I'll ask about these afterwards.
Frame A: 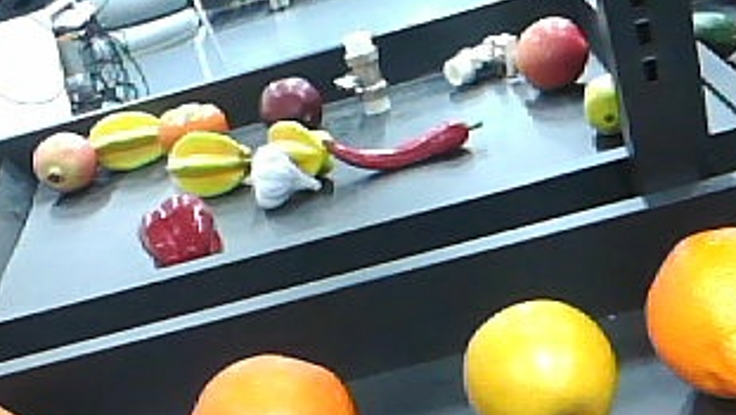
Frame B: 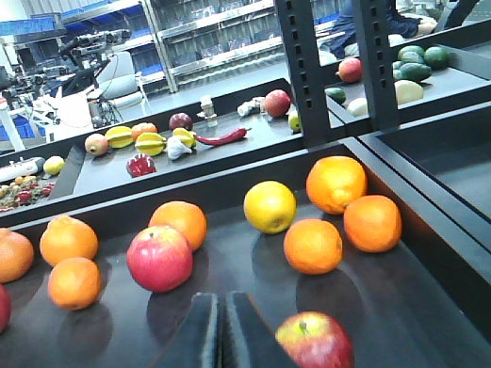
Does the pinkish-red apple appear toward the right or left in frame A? Right
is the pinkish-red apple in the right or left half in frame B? Left
